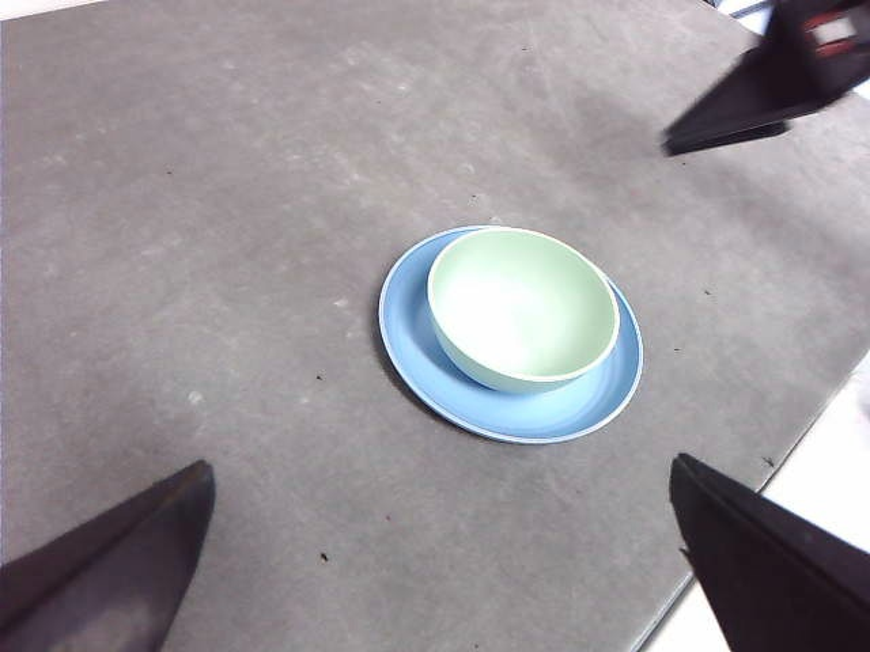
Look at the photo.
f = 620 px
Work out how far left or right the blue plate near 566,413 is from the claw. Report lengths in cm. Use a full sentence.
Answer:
The left-right offset of the blue plate near 566,413 with respect to the end effector is 8.5 cm to the right.
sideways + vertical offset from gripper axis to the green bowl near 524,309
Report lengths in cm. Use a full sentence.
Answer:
In the tool frame, pointing the fingers straight at the green bowl near 524,309 calls for a shift of 6.3 cm to the right and 9.2 cm down.
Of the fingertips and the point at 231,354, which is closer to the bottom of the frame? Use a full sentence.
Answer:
The fingertips are nearer the bottom of the frame than the point at 231,354.
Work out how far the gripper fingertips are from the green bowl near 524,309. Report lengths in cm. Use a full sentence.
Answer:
From the fingertips, the distance to the green bowl near 524,309 comes to 39.1 cm.
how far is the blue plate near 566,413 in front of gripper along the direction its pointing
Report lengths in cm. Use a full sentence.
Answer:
Measured along the approach axis, the fingertips are short of the blue plate near 566,413 by 28.7 cm.
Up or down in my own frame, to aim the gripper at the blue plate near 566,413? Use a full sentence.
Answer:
For pointing at the blue plate near 566,413, the required vertical shift in the gripper's own frame is down.
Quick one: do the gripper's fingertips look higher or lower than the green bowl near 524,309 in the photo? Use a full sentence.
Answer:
In the photo, the gripper's fingertips appear lower than the green bowl near 524,309.
